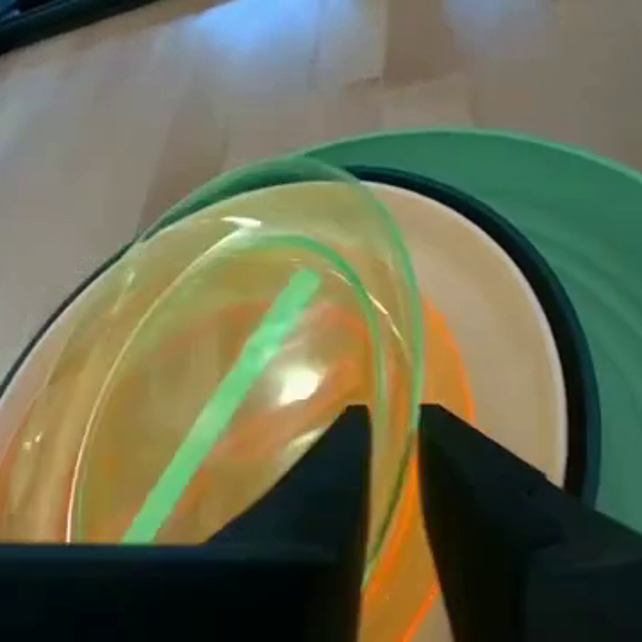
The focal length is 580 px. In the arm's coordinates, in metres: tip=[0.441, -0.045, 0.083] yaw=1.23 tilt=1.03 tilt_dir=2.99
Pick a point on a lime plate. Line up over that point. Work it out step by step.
Lime plate: at (252, 386)
Going straight down, the gripper lands at: (460, 558)
Gap right in the image ≈ -0.053 m
Gap up in the image ≈ 0.045 m
Image right, in the arm's axes = (cos(yaw), sin(yaw)) = (cos(1.23), sin(1.23)) = (0.334, 0.942)
Image up, in the arm's axes = (-sin(yaw), cos(yaw)) = (-0.942, 0.334)
Move = gap right · image right + gap up · image up = -0.053 · (0.334, 0.942) + 0.045 · (-0.942, 0.334) = (-0.060, -0.035) m
Goal = tip + move = (0.441, -0.045) + (-0.060, -0.035) = (0.381, -0.080) m
Length of the move = √((-0.060)² + (-0.035)²) = 0.069 m
Lined up to begin with (within 0.02 m)? 0.069 ≥ 0.02, so no
